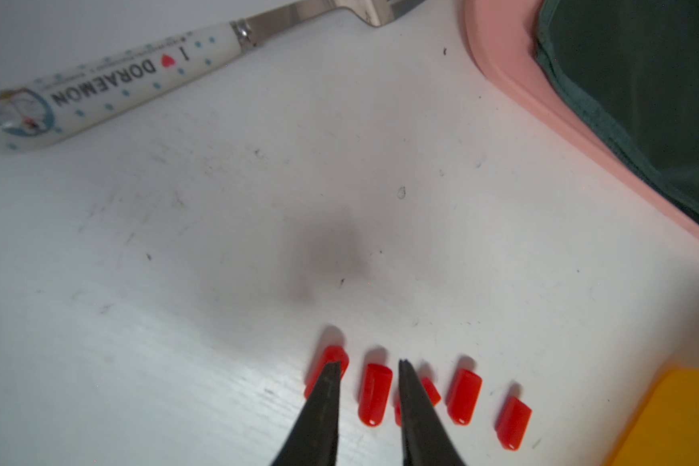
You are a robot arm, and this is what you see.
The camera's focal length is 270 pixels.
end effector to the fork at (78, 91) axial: 2.7 cm
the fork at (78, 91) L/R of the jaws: Left
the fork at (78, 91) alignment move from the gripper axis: 8.8 cm left / 8.4 cm up
